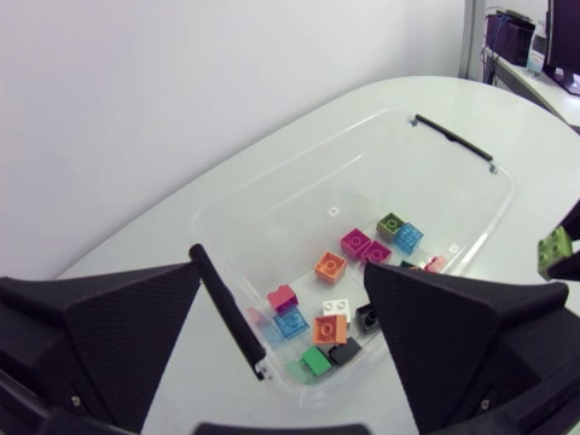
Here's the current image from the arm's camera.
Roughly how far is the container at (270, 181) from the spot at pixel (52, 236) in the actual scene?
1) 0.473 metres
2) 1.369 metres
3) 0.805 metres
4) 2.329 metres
1)
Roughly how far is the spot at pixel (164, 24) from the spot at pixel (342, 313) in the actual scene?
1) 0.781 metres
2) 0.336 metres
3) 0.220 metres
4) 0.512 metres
4)
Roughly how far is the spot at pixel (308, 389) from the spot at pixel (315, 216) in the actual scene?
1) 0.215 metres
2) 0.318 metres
1)
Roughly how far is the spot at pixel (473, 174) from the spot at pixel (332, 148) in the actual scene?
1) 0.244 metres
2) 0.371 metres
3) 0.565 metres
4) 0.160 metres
4)
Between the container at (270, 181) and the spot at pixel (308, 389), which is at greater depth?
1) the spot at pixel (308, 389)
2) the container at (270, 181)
2)
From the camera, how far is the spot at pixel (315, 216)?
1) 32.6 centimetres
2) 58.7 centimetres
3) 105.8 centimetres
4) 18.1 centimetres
1)
